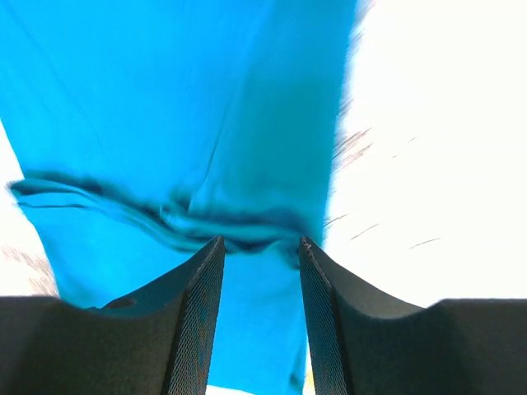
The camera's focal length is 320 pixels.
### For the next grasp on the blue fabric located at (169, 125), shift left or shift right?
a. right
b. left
b. left

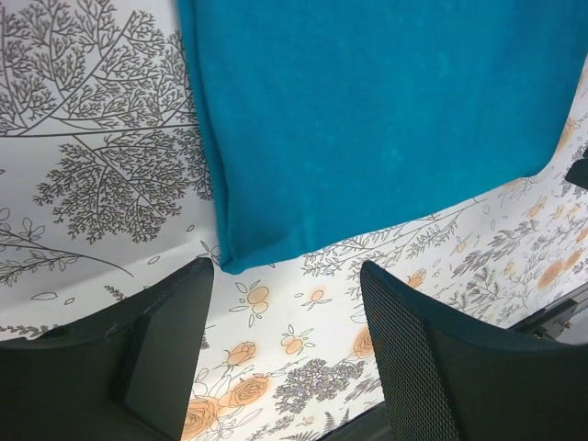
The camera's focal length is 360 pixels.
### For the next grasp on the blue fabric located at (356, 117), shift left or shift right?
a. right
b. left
a. right

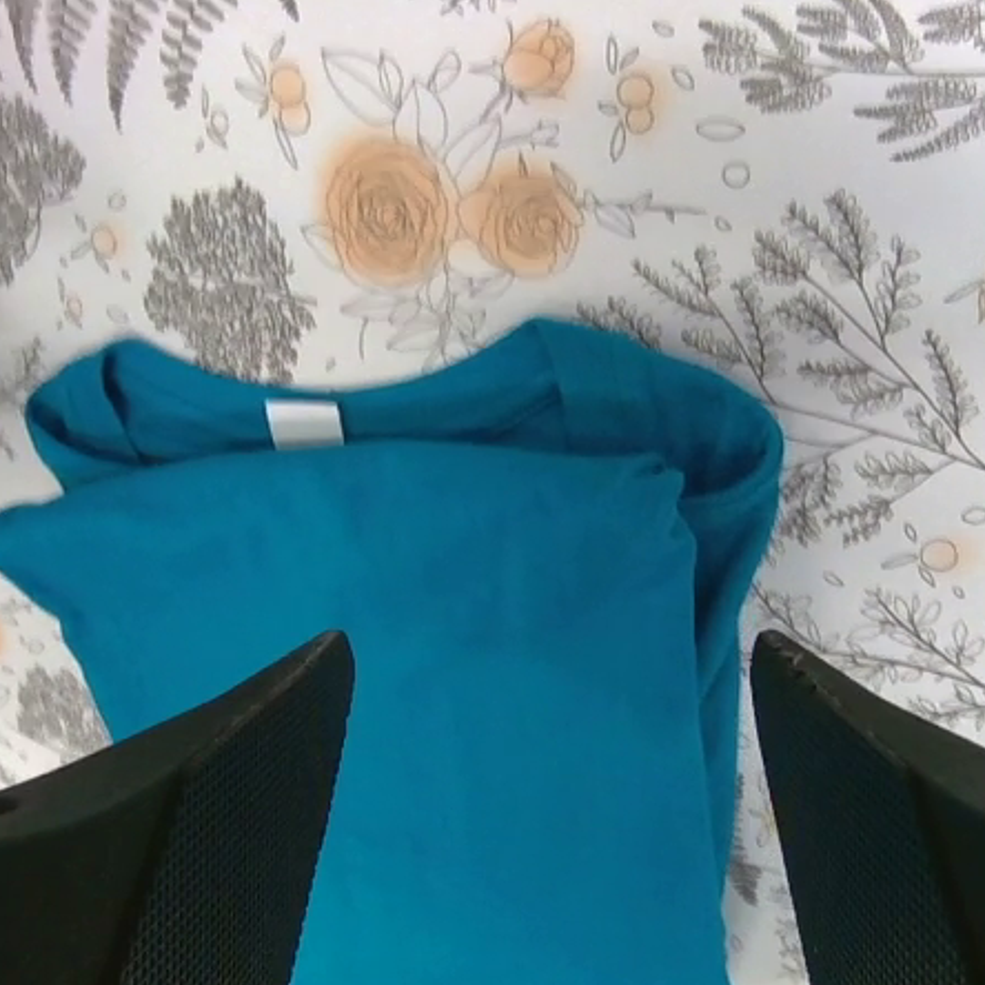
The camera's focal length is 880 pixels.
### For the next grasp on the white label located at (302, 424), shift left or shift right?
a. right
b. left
b. left

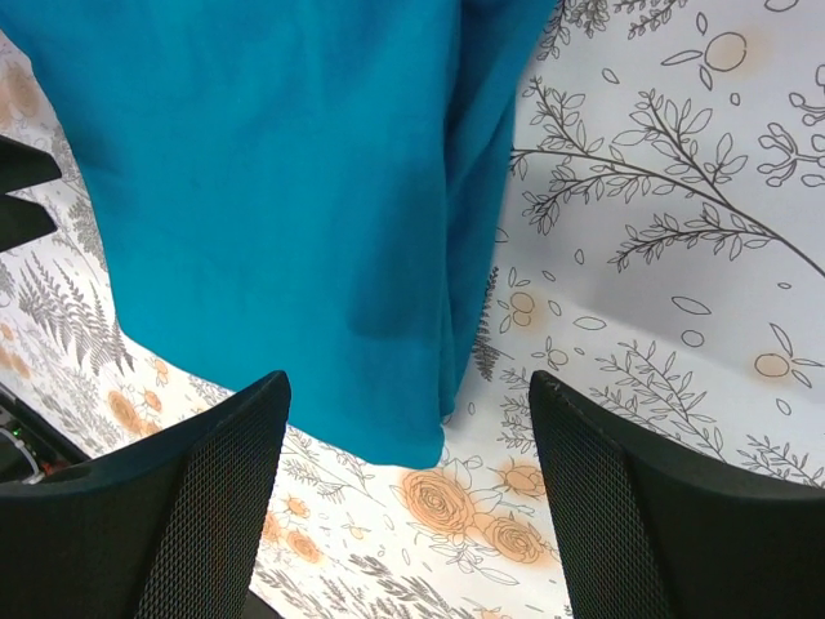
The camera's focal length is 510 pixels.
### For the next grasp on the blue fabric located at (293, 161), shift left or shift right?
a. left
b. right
a. left

